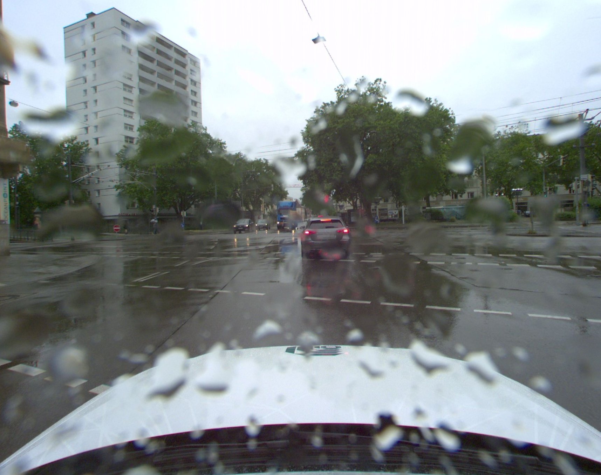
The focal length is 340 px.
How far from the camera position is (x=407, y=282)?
737cm

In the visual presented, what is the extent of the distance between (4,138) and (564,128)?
76086mm

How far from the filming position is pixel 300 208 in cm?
1117

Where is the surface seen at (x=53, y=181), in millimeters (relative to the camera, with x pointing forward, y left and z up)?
(62481, 44777, 10178)

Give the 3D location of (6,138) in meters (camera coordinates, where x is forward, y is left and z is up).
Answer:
(15.89, 13.63, 4.56)

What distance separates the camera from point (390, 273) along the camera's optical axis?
8.38 metres

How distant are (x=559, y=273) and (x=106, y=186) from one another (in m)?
80.0

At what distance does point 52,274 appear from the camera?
11.3 m

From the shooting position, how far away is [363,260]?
10.9 metres

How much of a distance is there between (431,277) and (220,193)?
2315 inches

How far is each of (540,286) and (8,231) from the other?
2178cm

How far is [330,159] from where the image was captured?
4266cm

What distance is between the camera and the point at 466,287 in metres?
6.58

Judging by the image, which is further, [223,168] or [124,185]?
[223,168]

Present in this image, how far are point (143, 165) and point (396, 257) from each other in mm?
61868

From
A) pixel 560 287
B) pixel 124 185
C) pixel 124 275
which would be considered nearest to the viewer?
pixel 560 287

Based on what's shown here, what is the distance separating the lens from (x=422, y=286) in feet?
22.7

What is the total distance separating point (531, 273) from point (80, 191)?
271 ft

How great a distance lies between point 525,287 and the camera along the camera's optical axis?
6.47 meters

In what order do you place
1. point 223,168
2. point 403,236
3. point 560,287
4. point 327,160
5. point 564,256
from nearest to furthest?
1. point 560,287
2. point 564,256
3. point 403,236
4. point 327,160
5. point 223,168

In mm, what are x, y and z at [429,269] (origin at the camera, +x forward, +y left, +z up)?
(8753, -3337, -795)

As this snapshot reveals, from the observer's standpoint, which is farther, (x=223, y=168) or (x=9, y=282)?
(x=223, y=168)

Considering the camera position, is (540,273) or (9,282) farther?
(9,282)
